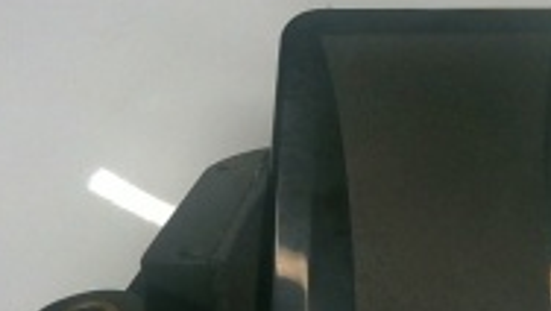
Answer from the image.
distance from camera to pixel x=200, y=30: 14.3cm
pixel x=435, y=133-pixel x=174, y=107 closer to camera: Pixel x=435, y=133
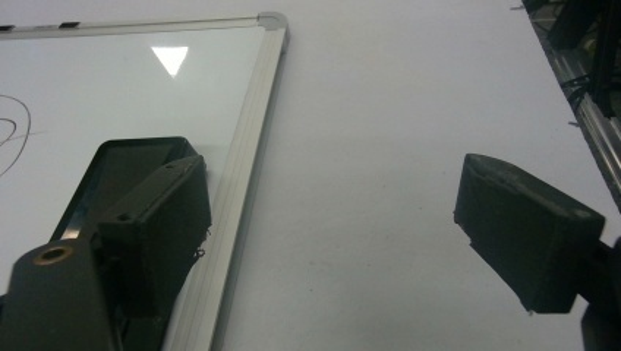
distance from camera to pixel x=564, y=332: 12.9cm
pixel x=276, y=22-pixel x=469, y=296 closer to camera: Pixel x=469, y=296
